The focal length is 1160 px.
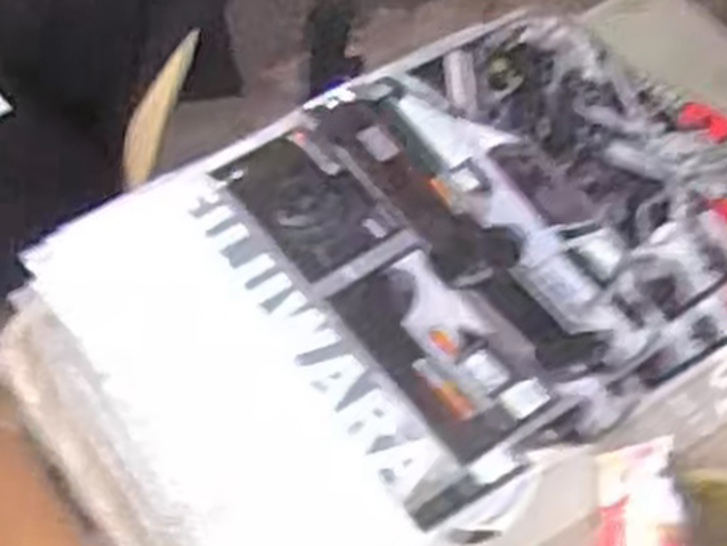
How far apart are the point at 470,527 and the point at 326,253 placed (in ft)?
0.682

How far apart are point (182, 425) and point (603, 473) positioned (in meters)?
0.259

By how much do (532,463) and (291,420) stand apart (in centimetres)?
15.1

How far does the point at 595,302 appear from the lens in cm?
79.2

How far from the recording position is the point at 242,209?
79.1 cm

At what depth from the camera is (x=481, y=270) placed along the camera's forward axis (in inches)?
31.19

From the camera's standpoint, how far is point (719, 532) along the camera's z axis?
0.734 meters

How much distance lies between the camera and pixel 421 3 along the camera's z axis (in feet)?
7.346

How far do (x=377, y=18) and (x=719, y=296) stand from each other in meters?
1.480

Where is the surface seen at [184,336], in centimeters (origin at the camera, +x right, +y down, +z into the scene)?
(-11.6, 4.1, 73.9)

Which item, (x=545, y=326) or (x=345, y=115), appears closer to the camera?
(x=545, y=326)

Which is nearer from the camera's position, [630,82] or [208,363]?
[208,363]

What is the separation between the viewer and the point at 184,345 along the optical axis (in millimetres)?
735

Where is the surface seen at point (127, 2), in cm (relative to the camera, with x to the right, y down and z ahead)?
(-21.5, -24.5, 104.8)

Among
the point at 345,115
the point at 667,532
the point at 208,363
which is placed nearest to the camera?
the point at 667,532

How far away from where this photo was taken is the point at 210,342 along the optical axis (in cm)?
73.9

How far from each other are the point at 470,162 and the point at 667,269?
0.154m

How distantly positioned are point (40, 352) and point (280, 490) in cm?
17.1

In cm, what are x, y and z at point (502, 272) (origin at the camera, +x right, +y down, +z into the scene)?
(9.3, 0.0, 79.4)

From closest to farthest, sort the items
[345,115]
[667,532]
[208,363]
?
[667,532] < [208,363] < [345,115]

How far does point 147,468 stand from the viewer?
0.679 metres

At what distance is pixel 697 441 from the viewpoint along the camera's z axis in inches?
29.56

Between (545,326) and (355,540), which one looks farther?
(545,326)
